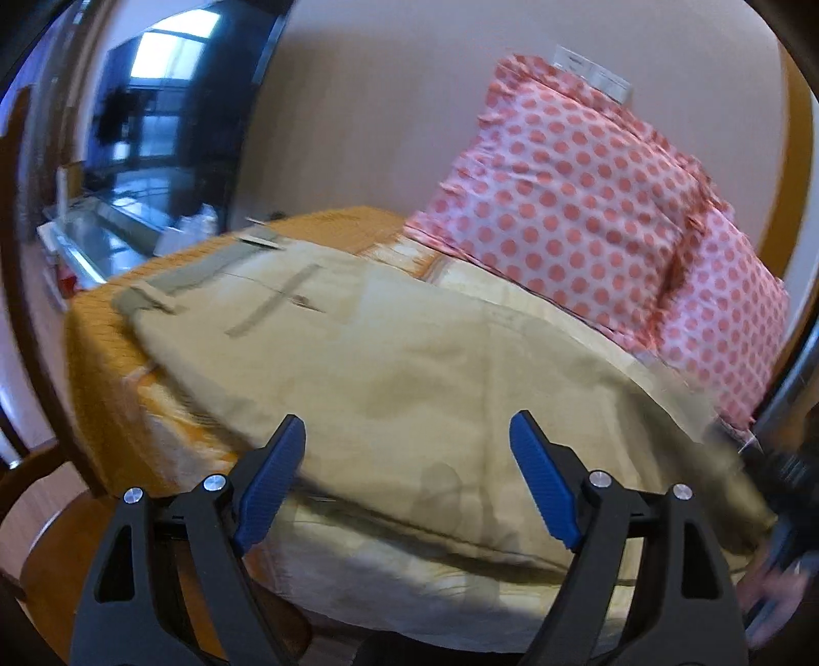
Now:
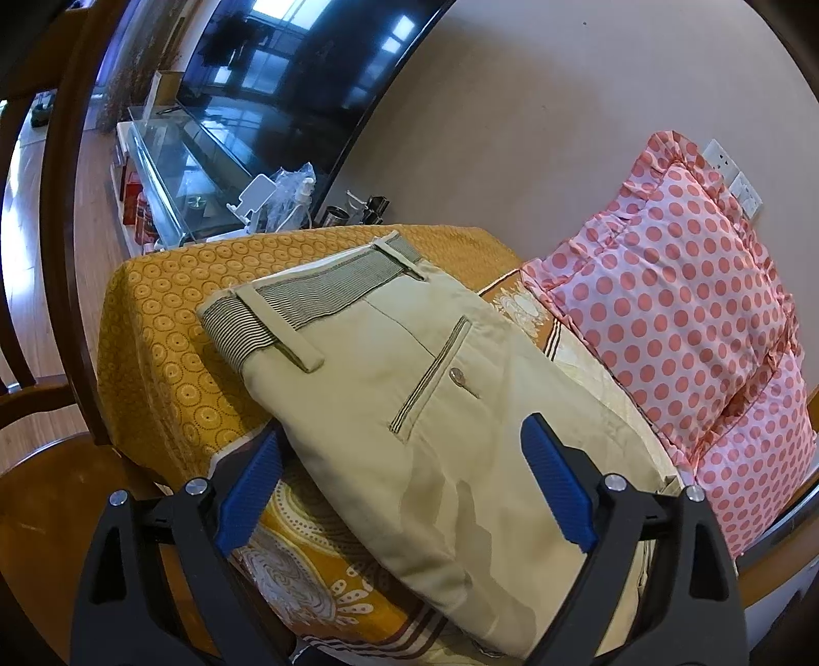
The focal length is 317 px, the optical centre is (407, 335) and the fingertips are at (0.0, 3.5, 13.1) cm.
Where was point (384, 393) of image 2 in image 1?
[228, 317]
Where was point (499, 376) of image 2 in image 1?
[347, 295]
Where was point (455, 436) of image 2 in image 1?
[286, 334]
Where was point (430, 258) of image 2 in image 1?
[294, 237]
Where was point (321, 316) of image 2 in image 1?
[188, 286]
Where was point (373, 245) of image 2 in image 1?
[237, 239]
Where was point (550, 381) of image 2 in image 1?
[408, 290]
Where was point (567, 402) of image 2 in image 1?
[426, 299]
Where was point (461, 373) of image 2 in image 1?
[302, 297]
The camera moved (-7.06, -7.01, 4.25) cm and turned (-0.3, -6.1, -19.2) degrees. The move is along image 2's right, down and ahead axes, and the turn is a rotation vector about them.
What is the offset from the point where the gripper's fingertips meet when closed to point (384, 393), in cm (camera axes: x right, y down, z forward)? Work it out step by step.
Match in image 1: (228, 317)
Lens distortion: too large to triangulate
Estimated depth ≈ 13.8 cm
Right of the camera = (x - centre x) · depth / focal length = (384 - 407) · 13.8 / 317 = -1.0 cm
Down from the camera = (y - centre y) · depth / focal length = (393 - 335) · 13.8 / 317 = 2.5 cm
From the fingertips = (right, down, depth) - fingertips = (-1.0, 2.5, 13.8) - (0.0, 3.5, 13.1) = (-1.0, -1.0, 0.7) cm
Between the fingers? maybe
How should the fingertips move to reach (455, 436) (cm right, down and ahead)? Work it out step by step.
Match in image 1: (286, 334)
Lens distortion: small
With the camera's turn undone = (286, 334) rotated by (0.3, 6.1, 19.2) degrees = (330, 299)
Shift in y = 299 - 436 = -137 px
Pixels from centre = 299 - 335 = -36 px
Depth = (focal length · move down - pixels from centre · move ahead) / shift = (317 · (-7.01) - (-36) · 4.25) / (-137) = (-2222.17 - (-153)) / (-137) = -2069.17 / (-137) = 15.1 cm
Right of the camera ≈ 2.4 cm
Down from the camera ≈ 5.0 cm
From the fingertips = (right, down, depth) - fingertips = (2.4, 5.0, 15.1) - (0.0, 3.5, 13.1) = (2.4, 1.5, 2.0) cm
Between the fingers? no
